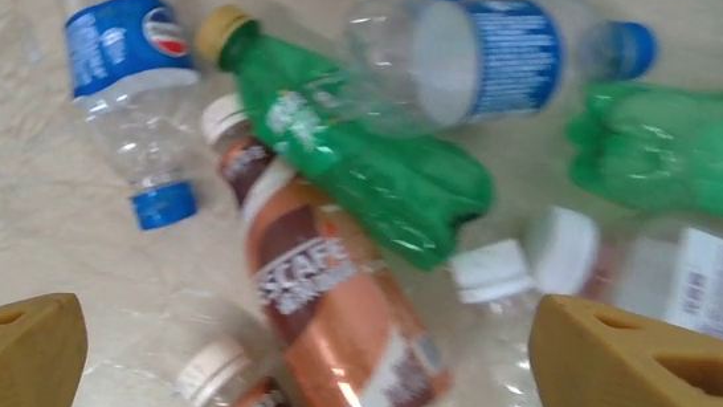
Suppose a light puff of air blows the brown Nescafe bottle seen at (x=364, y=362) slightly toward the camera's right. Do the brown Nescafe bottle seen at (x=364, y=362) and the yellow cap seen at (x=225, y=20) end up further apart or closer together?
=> further apart
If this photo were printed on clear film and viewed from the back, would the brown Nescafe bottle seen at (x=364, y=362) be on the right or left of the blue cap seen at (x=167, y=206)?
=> left
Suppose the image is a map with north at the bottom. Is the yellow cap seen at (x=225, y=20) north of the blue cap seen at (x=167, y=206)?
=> no
